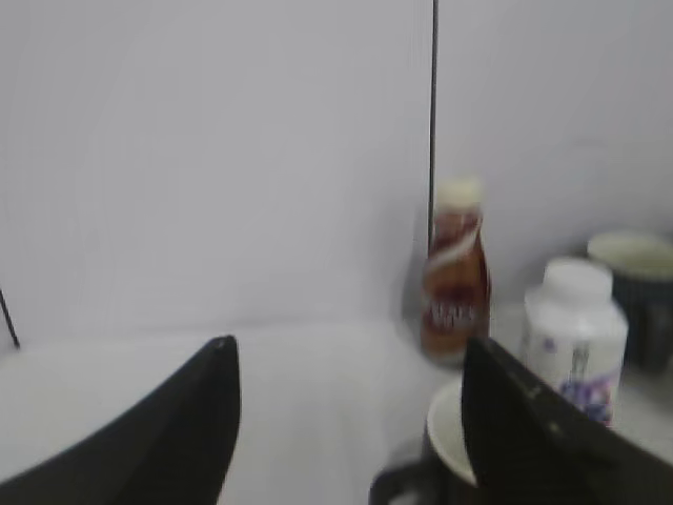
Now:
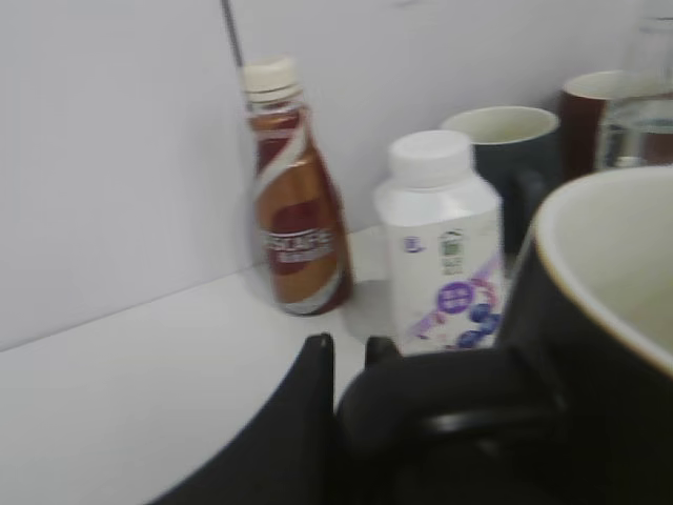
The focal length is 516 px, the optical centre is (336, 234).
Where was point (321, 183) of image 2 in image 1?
[480, 273]
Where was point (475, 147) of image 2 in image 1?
[615, 271]
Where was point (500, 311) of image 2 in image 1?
[609, 413]
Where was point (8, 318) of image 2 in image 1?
[226, 312]
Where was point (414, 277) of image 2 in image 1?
[545, 369]
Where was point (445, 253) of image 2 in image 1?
[574, 357]
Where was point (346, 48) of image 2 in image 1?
[519, 165]
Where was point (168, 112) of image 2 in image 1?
[372, 191]
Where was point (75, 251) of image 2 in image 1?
[282, 276]
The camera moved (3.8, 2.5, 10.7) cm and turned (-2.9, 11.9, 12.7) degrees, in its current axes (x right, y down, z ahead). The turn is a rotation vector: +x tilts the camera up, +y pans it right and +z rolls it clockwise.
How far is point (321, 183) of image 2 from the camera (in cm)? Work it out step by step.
Match in image 1: (480, 273)
Lens distortion: small
With the camera's turn undone = (480, 273) rotated by (2.9, -11.9, -12.7) degrees = (372, 226)
Disparity in x = 372 − 321 = 51 px
Pixels from centre = 372 − 336 = 36 px
Depth = (focal length × move right − pixels from centre × move ahead) ÷ disparity = (516 × 3.8 − 36 × 10.7) ÷ 51 = (1960.8 − 385.2) ÷ 51 = 1575.6 ÷ 51 = 30.9 cm
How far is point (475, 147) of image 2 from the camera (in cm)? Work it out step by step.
Match in image 1: (615, 271)
Lens distortion: small
With the camera's turn undone = (615, 271) rotated by (2.9, -11.9, -12.7) degrees = (488, 197)
Disparity in y = 197 − 147 = 50 px
Pixels from centre = 197 − 234 = -37 px
Depth = (focal length × move down − pixels from centre × move ahead) ÷ disparity = (516 × 2.5 − (-37) × 10.7) ÷ 50 = (1290 − (-395.9)) ÷ 50 = 1685.9 ÷ 50 = 33.7 cm
